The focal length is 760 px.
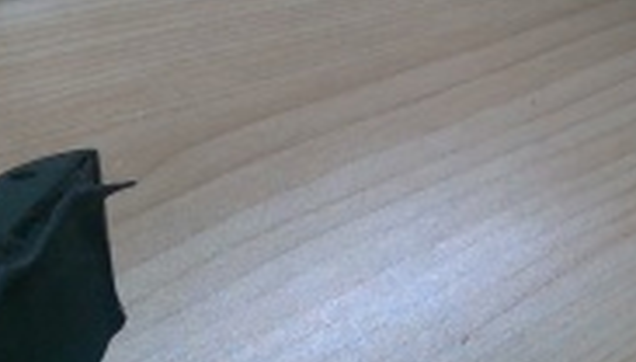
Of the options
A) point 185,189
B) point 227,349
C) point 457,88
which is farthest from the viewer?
point 457,88

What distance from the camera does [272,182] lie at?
19.1 centimetres

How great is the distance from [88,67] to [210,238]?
61 millimetres

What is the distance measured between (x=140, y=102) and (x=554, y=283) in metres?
0.12

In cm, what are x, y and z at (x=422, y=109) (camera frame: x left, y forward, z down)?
(-3.0, 21.6, -2.0)

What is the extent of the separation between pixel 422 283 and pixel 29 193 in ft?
0.37

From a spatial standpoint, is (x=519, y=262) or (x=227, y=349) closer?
(x=227, y=349)

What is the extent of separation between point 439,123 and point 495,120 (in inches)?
0.70

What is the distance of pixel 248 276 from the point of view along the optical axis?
175 mm

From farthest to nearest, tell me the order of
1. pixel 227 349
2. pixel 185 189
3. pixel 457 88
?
1. pixel 457 88
2. pixel 185 189
3. pixel 227 349

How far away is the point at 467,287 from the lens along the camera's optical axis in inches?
7.21

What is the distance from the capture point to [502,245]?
0.19 meters

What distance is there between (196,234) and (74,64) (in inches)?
2.38

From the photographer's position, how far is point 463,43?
23.5 centimetres

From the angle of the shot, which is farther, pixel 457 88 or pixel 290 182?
pixel 457 88

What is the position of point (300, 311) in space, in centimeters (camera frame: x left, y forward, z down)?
(0.4, 17.2, 3.0)

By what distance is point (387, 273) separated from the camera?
0.595 ft

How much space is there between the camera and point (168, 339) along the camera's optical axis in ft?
0.53

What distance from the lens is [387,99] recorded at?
0.707ft

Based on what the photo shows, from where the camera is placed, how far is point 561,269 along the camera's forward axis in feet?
0.63

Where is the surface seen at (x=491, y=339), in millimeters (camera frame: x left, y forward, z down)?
(-41, 175, 37)
